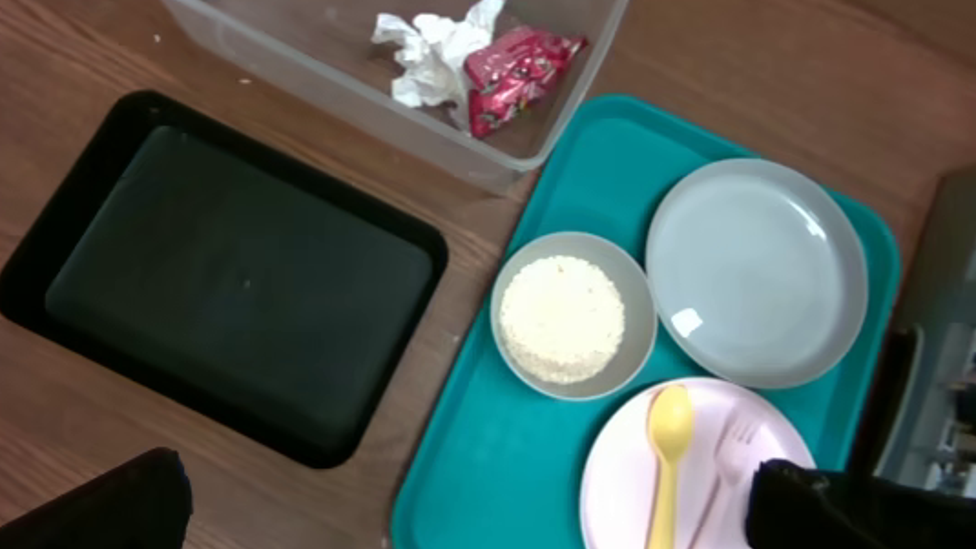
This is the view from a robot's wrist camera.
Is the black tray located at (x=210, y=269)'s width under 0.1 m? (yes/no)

No.

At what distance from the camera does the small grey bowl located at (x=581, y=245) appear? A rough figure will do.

Approx. 0.44 m.

